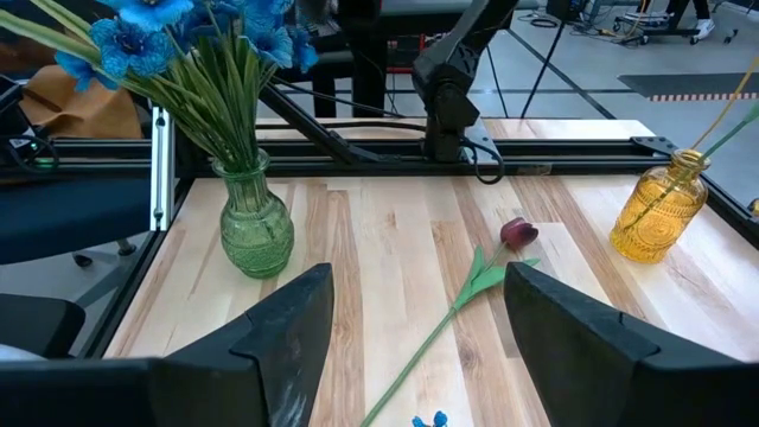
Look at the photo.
Would a rule saying the gripper must be to the left of the yellow vase, in the camera's view, be satisfied?
yes
Of the two sideways gaps around the yellow vase, is the gap to the left border the larger one?
yes
